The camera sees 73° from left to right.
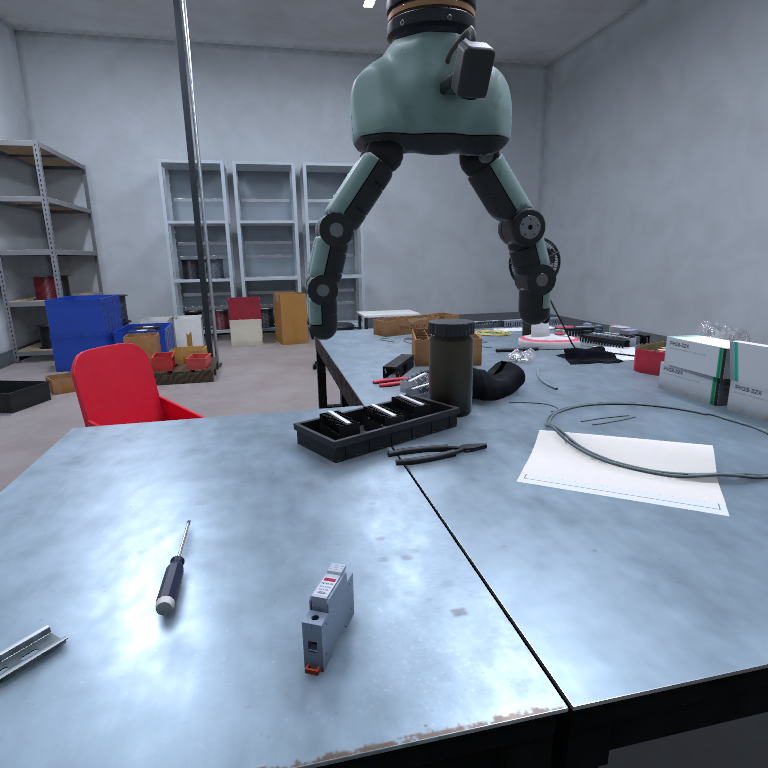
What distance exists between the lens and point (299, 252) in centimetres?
600.5

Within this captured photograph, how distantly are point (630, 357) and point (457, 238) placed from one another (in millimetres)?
4925

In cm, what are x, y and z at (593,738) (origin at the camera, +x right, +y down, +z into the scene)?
(17.4, 29.4, 43.2)

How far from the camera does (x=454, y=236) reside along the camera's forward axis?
250.47 inches

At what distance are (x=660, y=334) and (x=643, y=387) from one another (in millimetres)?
3806

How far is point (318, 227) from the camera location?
1.176 feet

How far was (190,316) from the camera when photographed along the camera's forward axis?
17.369 ft

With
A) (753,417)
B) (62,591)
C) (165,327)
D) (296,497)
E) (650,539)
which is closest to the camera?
(62,591)

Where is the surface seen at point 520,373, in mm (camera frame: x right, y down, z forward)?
(346, -27, 1323)

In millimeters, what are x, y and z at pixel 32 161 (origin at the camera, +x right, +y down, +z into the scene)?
(-3374, -2136, 5007)

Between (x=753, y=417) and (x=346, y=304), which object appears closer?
(x=753, y=417)

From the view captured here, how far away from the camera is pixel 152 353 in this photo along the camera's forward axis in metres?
3.843

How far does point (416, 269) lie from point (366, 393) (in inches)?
205.52

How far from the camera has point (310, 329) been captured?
0.371 meters

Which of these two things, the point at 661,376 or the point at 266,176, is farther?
the point at 266,176

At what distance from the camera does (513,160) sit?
6.309 meters

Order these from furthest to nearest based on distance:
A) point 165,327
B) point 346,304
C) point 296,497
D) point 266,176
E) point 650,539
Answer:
point 346,304 > point 266,176 > point 165,327 > point 296,497 > point 650,539

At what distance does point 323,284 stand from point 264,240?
5852 millimetres

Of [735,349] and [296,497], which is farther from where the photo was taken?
[735,349]

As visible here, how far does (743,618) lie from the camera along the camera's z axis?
49.9cm

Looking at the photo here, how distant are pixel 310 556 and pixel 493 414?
0.643m

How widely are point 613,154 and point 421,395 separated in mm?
4993

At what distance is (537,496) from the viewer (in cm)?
75.8
